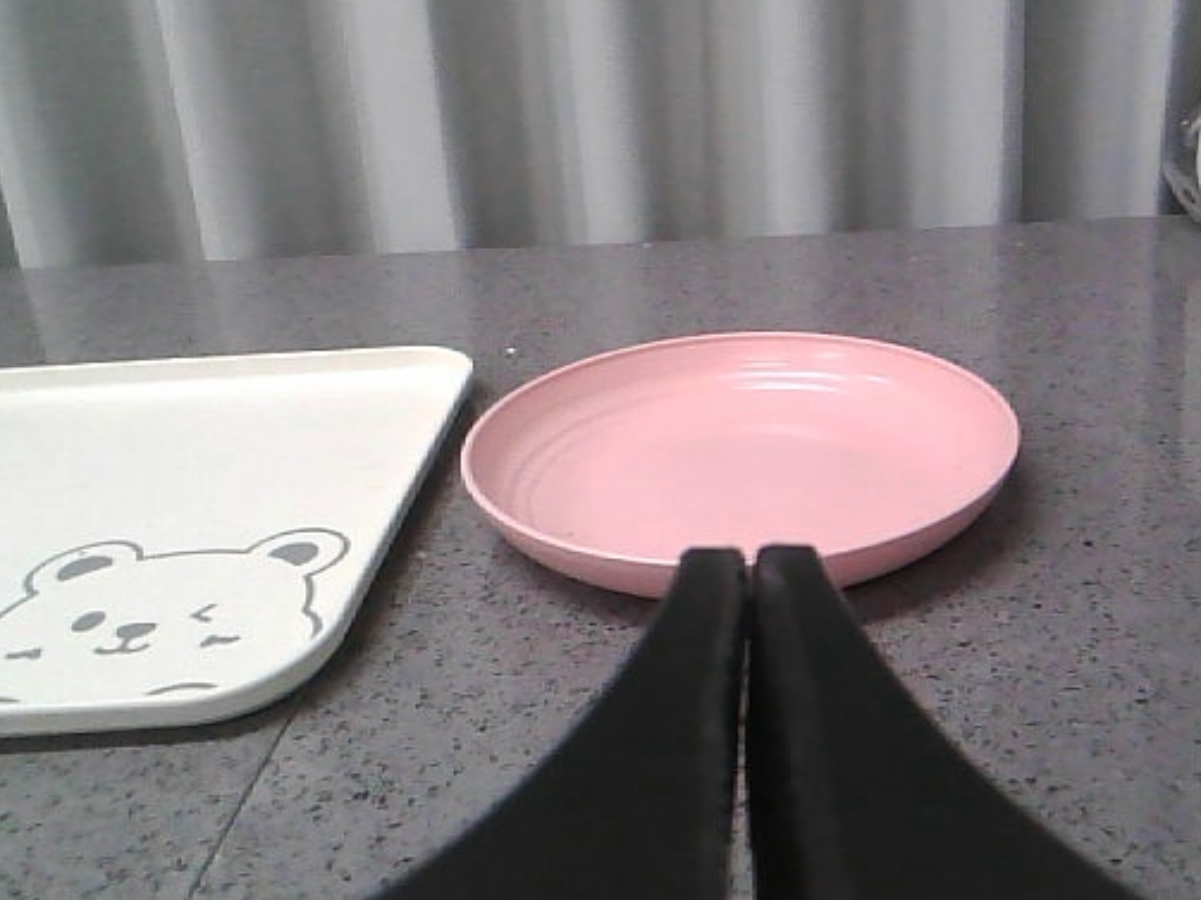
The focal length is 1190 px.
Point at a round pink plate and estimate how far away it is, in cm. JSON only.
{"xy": [851, 447], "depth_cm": 44.9}
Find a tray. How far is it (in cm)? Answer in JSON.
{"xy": [196, 512], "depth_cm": 42.7}
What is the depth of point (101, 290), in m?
0.74
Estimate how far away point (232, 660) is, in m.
0.34
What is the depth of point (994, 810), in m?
0.07
